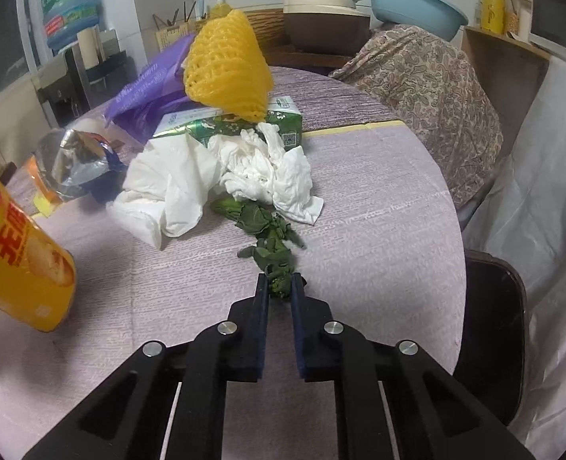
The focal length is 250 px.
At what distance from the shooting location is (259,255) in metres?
0.137

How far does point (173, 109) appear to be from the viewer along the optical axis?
7.13 inches

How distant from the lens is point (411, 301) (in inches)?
4.83

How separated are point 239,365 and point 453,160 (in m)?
0.819

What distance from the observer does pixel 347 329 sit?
77 mm

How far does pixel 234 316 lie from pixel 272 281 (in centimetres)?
3.9

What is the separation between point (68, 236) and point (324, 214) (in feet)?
0.758

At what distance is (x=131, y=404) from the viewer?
42 mm

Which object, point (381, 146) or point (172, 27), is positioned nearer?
point (381, 146)

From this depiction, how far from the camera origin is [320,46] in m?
0.516

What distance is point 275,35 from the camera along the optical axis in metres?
0.609

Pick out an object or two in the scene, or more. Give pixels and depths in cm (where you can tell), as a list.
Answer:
- green box [278, 121]: 17.4 cm
- tissues [262, 169]: 15.3 cm
- can [20, 257]
- greens [270, 237]: 14.4 cm

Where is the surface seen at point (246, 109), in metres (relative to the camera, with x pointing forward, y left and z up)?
(0.152, 0.025, 0.082)

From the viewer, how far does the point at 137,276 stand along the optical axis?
0.141 meters

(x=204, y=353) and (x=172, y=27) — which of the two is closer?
(x=204, y=353)

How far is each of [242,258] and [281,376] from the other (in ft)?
0.241

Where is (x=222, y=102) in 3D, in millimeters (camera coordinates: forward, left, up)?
(137, 38, 80)
